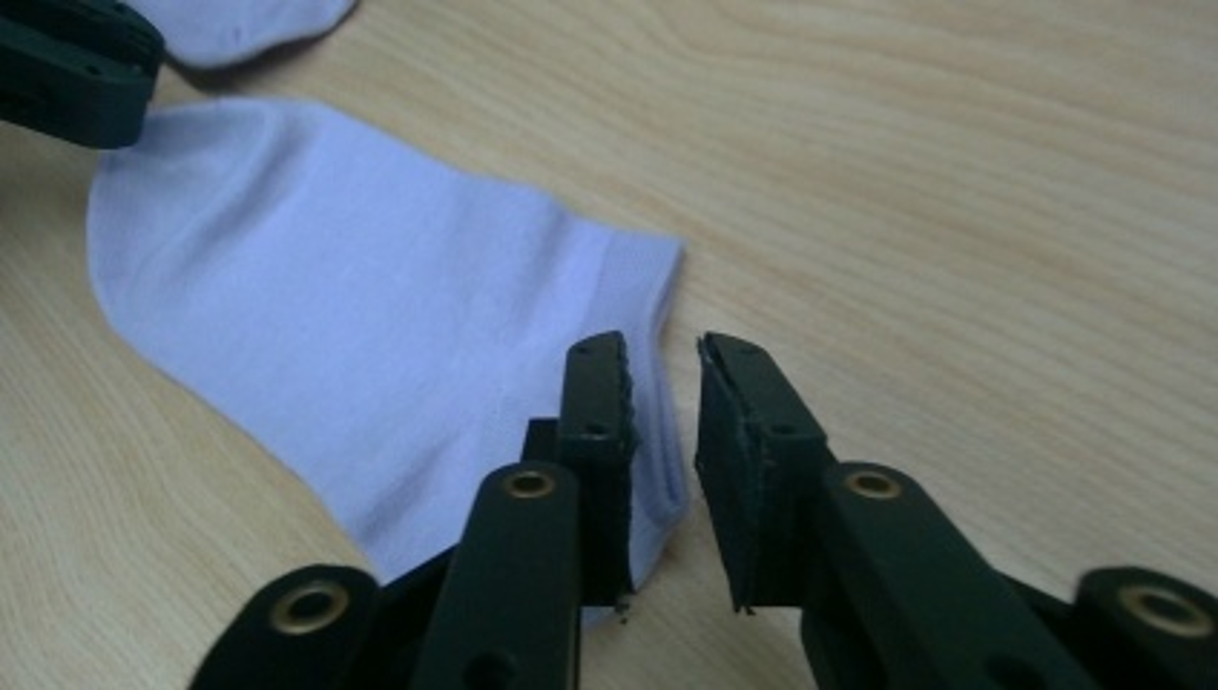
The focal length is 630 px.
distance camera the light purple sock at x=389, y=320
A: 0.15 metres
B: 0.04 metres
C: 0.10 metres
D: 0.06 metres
A
